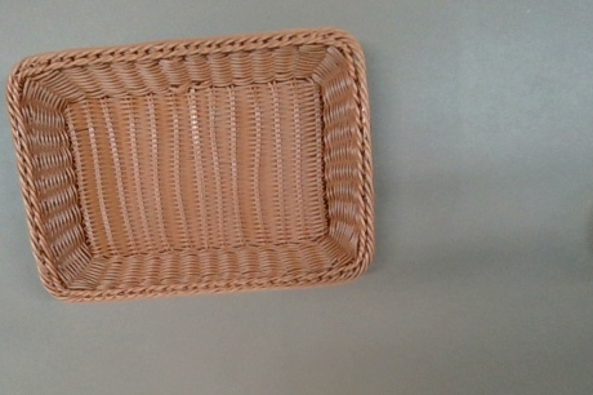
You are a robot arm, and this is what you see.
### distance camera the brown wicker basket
Its depth is about 54.5 centimetres.

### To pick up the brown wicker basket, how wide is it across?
Maybe 24.2 centimetres.

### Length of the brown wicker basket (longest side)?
around 34.3 centimetres

